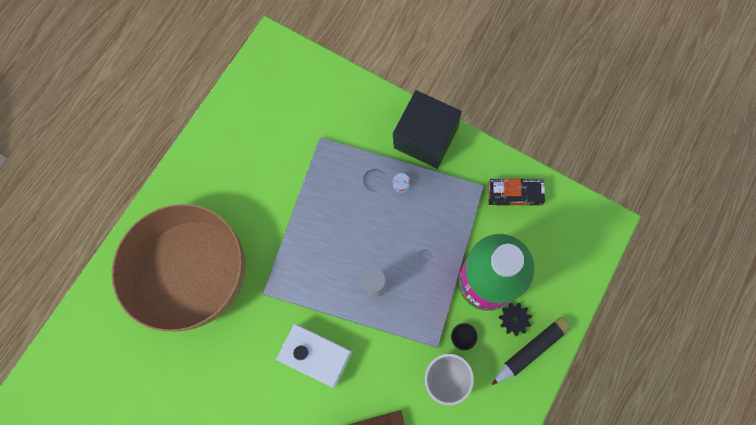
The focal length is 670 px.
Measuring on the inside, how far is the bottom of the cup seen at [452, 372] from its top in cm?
4
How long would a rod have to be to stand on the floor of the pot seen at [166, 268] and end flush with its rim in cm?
5
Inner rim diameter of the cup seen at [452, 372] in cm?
5
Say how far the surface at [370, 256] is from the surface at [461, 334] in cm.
14
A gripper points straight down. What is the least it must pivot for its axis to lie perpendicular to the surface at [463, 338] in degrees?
0
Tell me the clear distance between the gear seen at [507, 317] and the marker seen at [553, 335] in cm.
1
